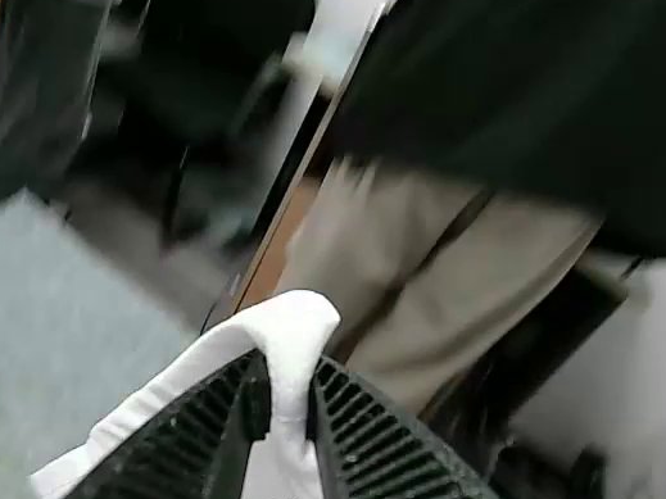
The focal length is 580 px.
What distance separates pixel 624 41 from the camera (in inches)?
20.91

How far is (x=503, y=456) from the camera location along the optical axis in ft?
5.096

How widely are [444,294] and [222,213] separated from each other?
4.546 ft

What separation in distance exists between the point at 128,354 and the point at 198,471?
0.554 m

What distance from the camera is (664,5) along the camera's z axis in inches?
20.44

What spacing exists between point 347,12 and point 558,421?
1242 millimetres

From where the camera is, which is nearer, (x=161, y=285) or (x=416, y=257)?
(x=416, y=257)

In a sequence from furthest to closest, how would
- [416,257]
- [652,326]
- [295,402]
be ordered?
[652,326], [416,257], [295,402]

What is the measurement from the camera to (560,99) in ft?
1.821

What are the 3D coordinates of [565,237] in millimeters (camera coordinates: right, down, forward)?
(245, -12, 631)

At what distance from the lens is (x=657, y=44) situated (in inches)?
20.96

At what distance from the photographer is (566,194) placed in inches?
23.30

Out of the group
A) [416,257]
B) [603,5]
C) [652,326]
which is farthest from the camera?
[652,326]

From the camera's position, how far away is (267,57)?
167.8 cm

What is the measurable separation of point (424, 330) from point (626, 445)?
1091 mm

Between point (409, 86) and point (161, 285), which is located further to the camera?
point (161, 285)

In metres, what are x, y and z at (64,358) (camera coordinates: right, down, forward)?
(-0.267, 0.109, 0.571)

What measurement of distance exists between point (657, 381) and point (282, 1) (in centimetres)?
136.0

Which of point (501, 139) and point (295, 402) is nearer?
point (295, 402)

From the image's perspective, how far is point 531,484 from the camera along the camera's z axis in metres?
1.503

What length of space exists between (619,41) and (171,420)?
55.6 cm

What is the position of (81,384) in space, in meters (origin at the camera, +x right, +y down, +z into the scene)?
(-0.242, 0.130, 0.551)

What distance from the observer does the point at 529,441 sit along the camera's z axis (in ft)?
5.303
